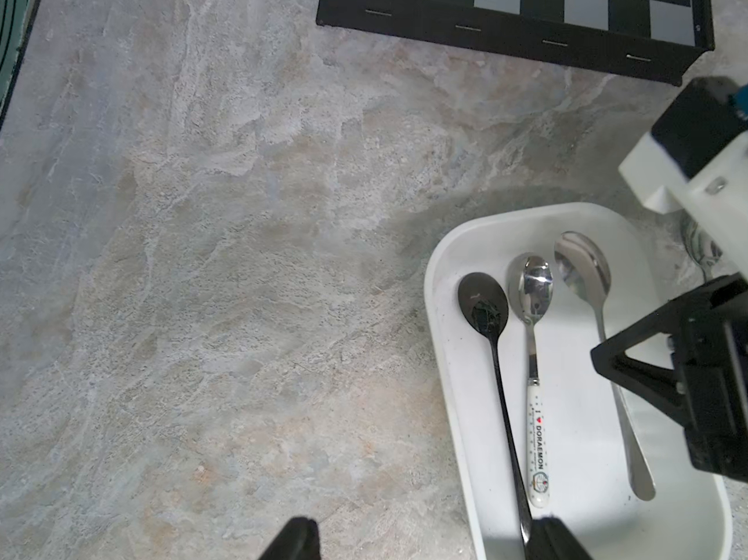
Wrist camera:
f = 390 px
Would the gripper still be short of the spoon located at column 584, row 268 after advancing 170 mm in the direction it points? Return a boolean.

true

How far is the spoon located at column 584, row 268 displaced sideways from the gripper fingers? [mm]

122 mm right

